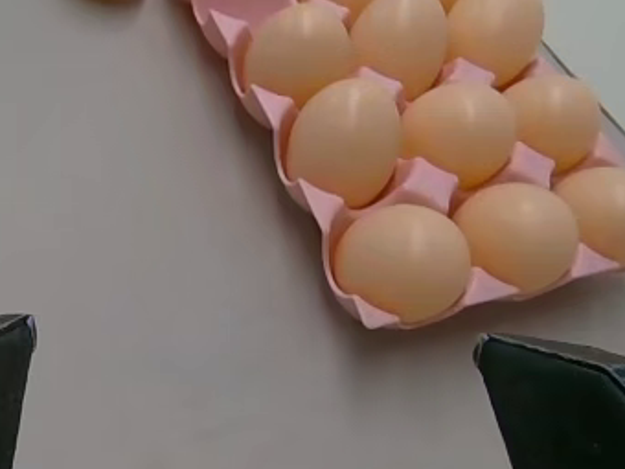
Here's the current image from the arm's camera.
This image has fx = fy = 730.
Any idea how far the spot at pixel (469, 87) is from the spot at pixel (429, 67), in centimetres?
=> 2.8 cm
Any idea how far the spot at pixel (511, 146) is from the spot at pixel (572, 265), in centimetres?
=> 4.8 cm
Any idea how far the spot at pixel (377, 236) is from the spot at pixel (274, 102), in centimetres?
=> 6.9 cm
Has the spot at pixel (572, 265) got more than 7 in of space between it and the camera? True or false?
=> true
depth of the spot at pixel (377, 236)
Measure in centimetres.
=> 23.5 cm
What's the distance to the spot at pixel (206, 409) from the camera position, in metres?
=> 0.215 m
